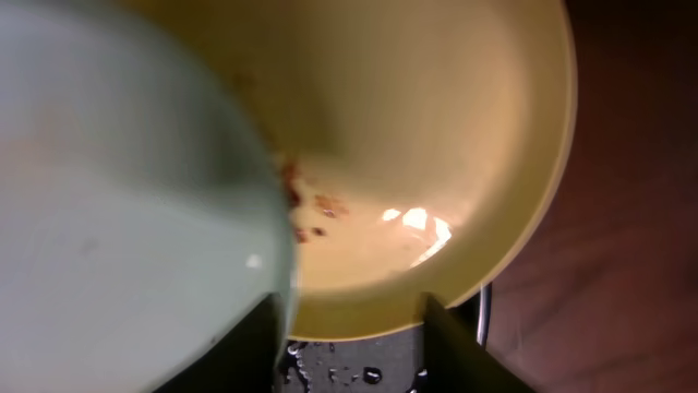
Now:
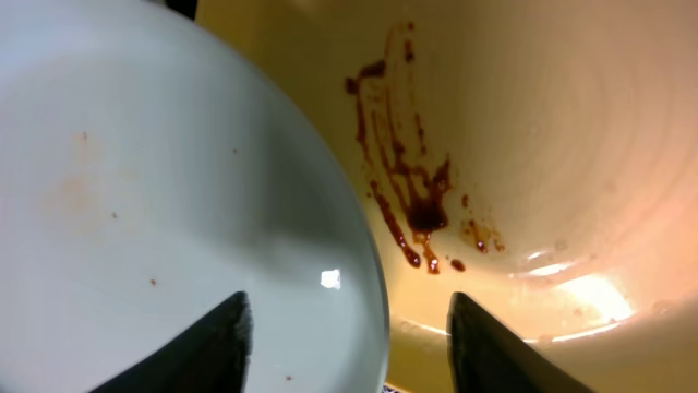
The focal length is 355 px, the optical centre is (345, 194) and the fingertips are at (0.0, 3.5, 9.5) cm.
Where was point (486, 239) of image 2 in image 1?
[331, 207]
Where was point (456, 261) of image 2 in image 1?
[317, 229]
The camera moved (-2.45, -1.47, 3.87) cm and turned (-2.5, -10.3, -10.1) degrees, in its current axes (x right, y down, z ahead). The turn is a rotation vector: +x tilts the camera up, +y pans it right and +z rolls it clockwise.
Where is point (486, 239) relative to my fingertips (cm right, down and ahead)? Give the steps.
Match in image 1: (331, 207)
Lens distortion: small
With the camera's turn undone = (331, 207) rotated by (2.5, 10.3, 10.1) degrees = (394, 195)
Parallax in x = 394 - 486 = -92 px
Pixels from centre = 394 - 345 = 49 px
Depth = (focal length × move right - pixels from centre × move ahead) / parallax = (355 × (-2.45) - 49 × 3.87) / (-92) = (-869.75 - 189.63) / (-92) = -1059.38 / (-92) = 11.5 cm
Right of the camera = (x - centre x) × depth / focal length = (486 - 345) × 11.5 / 355 = 4.6 cm
Down from the camera = (y - centre y) × depth / focal length = (239 - 194) × 11.5 / 355 = 1.5 cm
From the fingertips = (right, down, depth) - fingertips = (4.6, 1.5, 11.5) - (0.0, 3.5, 9.5) = (4.6, -2.0, 2.0) cm
Between the fingers? no
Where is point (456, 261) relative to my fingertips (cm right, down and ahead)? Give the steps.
Match in image 1: (317, 229)
Lens distortion: small
With the camera's turn undone = (317, 229) rotated by (2.5, 10.3, 10.1) degrees = (376, 214)
Parallax in x = 376 - 456 = -80 px
Pixels from centre = 376 - 345 = 31 px
Depth = (focal length × move right - pixels from centre × move ahead) / parallax = (355 × (-2.45) - 31 × 3.87) / (-80) = (-869.75 - 119.97) / (-80) = -989.72 / (-80) = 12.4 cm
Right of the camera = (x - centre x) × depth / focal length = (456 - 345) × 12.4 / 355 = 3.9 cm
Down from the camera = (y - centre y) × depth / focal length = (261 - 194) × 12.4 / 355 = 2.3 cm
From the fingertips = (right, down, depth) - fingertips = (3.9, 2.3, 12.4) - (0.0, 3.5, 9.5) = (3.9, -1.2, 2.9) cm
Between the fingers? no
